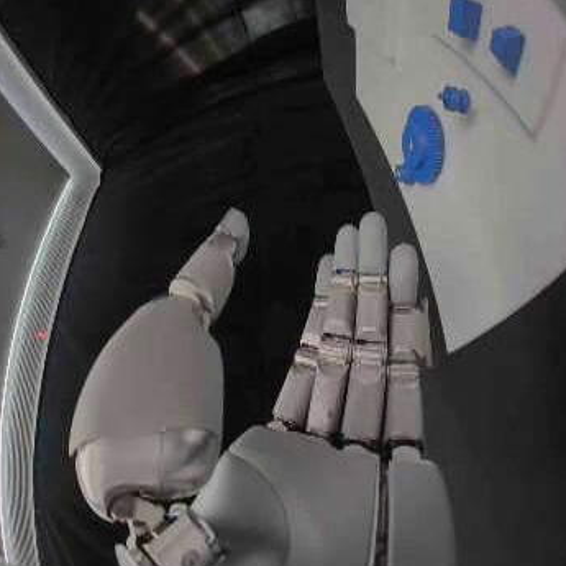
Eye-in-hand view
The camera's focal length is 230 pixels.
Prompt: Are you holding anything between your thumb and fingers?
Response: No, your hand is open and empty.

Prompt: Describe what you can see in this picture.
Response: An open grey robotic hand reaches over a dark background, beside a white surface holding a few blue parts, including a toothed wheel.

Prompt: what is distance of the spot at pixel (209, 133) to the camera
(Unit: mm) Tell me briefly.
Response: Relative to the camera, the spot at pixel (209, 133) sits at a depth of 1165 millimetres.

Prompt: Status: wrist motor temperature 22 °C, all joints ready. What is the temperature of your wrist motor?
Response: The wrist motor temperature is 22 °C.

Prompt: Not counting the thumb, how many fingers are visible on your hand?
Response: Four fingers.

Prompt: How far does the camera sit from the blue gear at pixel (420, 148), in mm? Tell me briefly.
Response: From the viewpoint of this photo, the blue gear at pixel (420, 148) is 167 millimetres away.

